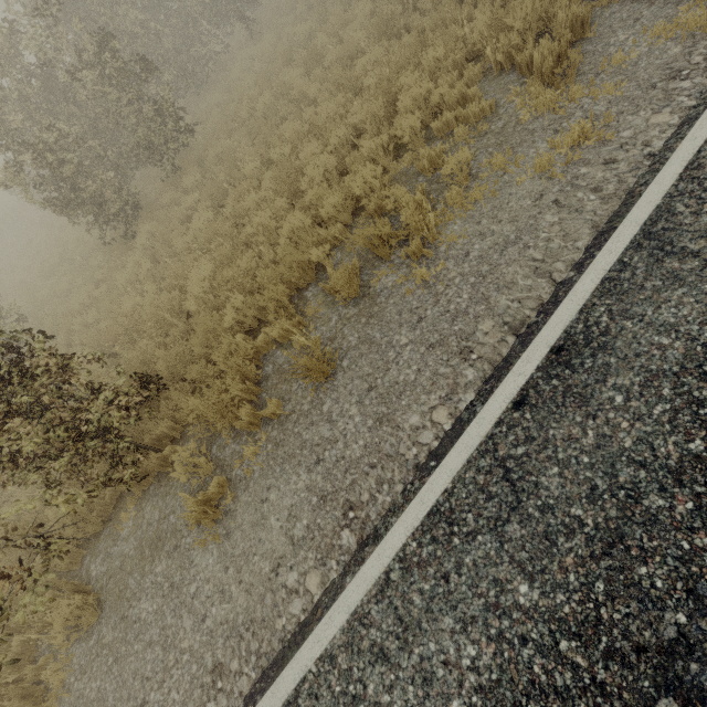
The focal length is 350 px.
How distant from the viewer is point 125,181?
39.1ft

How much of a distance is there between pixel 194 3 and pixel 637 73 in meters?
17.5

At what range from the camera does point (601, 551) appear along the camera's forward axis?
2283 mm

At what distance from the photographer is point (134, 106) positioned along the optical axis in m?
9.79

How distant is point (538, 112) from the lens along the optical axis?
4723mm

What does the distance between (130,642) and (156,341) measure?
4982 mm

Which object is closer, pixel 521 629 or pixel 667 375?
pixel 521 629

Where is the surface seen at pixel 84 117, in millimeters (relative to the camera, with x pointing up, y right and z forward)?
(7204, -8216, 10797)

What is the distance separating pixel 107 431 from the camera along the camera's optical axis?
16.2 feet

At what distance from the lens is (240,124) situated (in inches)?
439

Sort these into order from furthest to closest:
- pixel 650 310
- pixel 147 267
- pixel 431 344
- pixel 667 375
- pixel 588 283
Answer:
1. pixel 147 267
2. pixel 431 344
3. pixel 588 283
4. pixel 650 310
5. pixel 667 375

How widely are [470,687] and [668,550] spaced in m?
1.52

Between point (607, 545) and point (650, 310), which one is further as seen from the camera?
point (650, 310)

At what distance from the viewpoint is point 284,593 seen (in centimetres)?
343

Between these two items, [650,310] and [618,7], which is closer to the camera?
[650,310]

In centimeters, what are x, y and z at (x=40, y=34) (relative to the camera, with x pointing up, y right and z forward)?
(703, -691, 780)

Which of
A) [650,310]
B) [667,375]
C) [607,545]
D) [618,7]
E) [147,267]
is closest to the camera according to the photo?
[607,545]

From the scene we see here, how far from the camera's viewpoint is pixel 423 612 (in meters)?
2.64

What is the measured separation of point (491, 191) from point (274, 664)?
549 cm

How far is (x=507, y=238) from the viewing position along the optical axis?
4.08 meters

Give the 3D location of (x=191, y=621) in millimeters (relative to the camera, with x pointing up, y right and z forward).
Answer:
(-2891, -1746, 3814)

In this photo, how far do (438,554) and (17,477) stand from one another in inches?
195

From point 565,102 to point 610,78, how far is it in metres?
0.54
